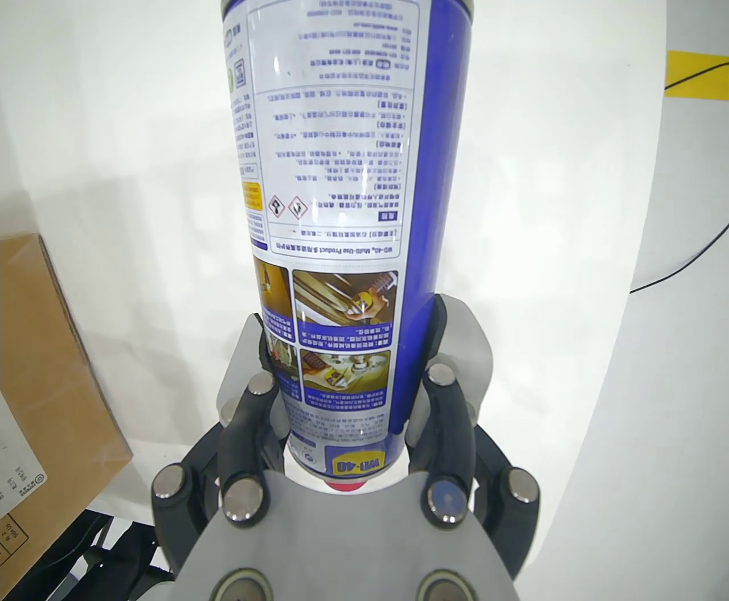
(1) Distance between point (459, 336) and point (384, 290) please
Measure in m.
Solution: 0.035
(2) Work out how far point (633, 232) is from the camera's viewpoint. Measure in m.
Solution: 0.139
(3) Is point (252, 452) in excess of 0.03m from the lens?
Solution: yep
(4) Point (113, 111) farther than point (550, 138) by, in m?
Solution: 0.022
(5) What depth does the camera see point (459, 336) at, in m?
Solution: 0.093
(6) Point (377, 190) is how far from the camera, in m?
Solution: 0.062
